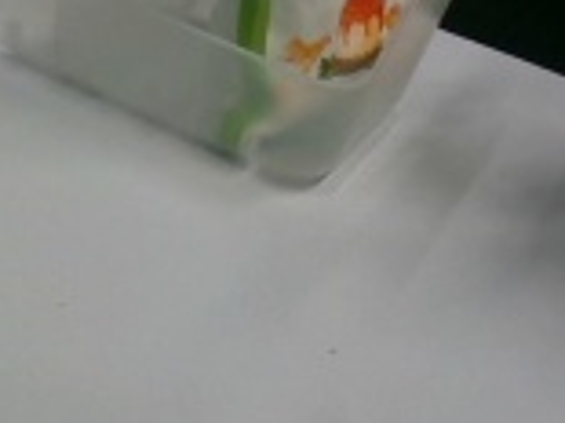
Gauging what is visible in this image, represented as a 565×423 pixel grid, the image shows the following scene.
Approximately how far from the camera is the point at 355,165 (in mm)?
369

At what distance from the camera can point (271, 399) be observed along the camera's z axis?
236mm

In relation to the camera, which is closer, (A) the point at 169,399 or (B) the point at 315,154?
(A) the point at 169,399

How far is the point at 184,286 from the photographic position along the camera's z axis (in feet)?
0.88

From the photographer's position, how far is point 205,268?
0.28m

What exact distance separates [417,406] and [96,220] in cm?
12.9

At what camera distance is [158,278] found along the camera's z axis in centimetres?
26.7

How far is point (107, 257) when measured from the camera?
269 millimetres

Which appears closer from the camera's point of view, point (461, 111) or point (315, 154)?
point (315, 154)

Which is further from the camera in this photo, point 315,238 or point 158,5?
point 158,5

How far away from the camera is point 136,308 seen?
25.3cm

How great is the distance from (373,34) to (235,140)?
76mm

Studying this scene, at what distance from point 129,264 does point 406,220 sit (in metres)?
0.13

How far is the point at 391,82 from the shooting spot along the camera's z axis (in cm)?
35.9

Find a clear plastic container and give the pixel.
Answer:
(176, 52)

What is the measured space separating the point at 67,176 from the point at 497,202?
0.19 meters

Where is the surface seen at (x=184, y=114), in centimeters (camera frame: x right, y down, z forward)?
(-4.3, -4.1, 34.0)

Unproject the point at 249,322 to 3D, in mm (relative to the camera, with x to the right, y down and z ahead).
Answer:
(-11, 37, 261)
